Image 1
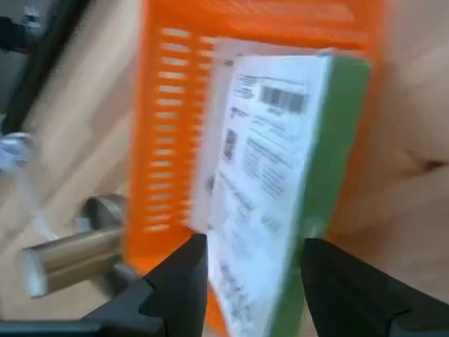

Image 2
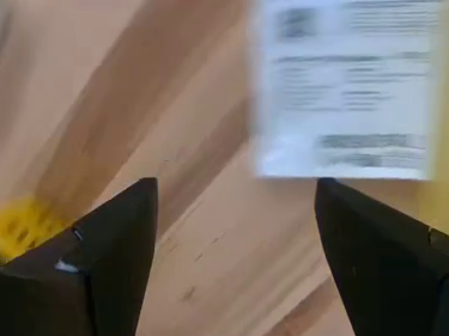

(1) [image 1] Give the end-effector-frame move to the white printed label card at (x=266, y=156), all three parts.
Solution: right: 0.4 cm, up: 2.3 cm, forward: 2.5 cm
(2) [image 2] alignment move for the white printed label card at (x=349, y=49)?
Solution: right: 5.4 cm, up: 3.0 cm
